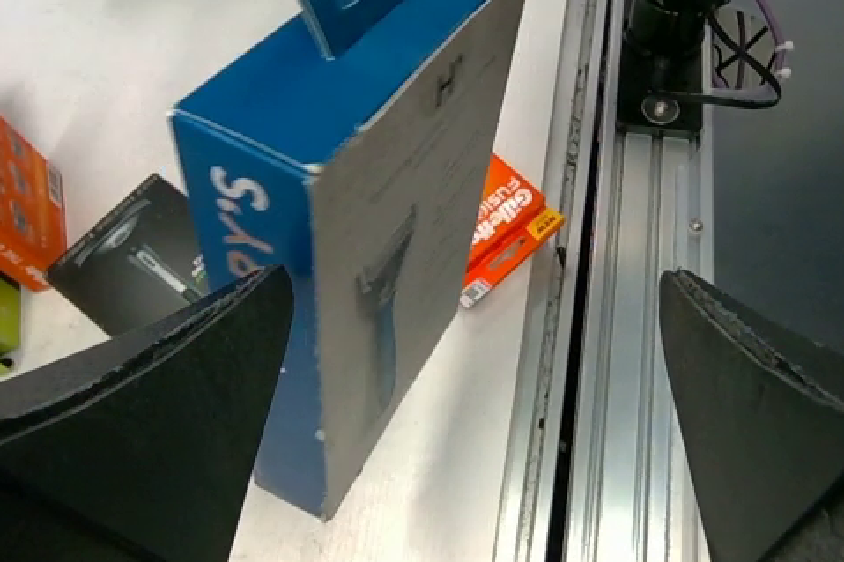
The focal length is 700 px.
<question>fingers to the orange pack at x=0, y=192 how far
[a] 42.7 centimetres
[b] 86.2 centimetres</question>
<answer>a</answer>
